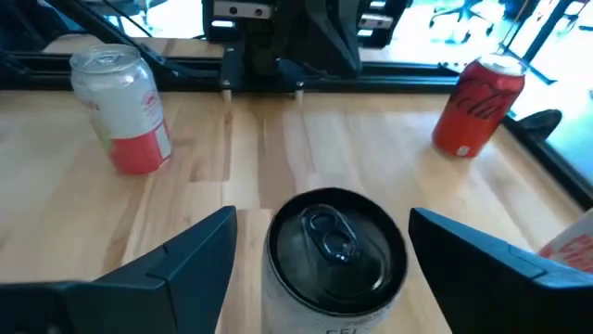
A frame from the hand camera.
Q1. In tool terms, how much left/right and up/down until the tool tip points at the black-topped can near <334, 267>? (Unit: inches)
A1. 0.0 inches to the right; 0.6 inches down

